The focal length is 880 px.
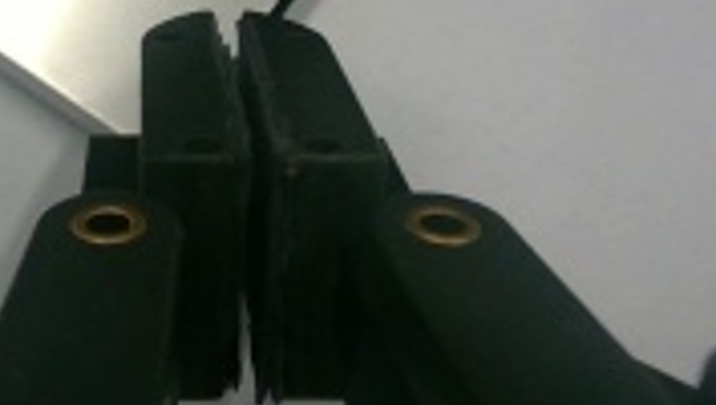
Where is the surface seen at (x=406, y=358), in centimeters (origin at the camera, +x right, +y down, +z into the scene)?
(0.3, 1.1, 6.8)

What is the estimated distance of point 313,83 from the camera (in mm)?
90

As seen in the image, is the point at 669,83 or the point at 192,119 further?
the point at 669,83

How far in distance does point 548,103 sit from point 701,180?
2.1 cm

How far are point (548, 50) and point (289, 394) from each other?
0.065 m

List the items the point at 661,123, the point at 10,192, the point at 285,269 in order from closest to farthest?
the point at 285,269 < the point at 10,192 < the point at 661,123

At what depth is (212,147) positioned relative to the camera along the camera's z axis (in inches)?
3.12

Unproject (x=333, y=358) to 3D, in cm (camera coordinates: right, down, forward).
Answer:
(-0.3, 1.4, 8.4)

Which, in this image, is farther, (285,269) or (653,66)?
(653,66)

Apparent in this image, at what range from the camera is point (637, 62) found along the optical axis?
0.420ft

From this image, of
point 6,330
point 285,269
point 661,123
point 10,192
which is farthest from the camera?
point 661,123

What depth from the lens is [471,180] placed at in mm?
116

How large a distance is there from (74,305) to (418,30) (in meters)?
0.072

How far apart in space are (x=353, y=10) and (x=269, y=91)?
1.48 inches

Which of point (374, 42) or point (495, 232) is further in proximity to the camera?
point (374, 42)

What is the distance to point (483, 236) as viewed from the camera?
0.077m

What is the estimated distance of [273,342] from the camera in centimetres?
8.4

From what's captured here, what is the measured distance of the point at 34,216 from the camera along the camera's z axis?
101 millimetres

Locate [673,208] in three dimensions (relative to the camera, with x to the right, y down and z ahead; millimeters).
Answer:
(38, 0, 121)

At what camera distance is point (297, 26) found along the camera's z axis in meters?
0.101

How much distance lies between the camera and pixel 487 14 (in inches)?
4.93

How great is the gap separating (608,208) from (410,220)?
0.049 m
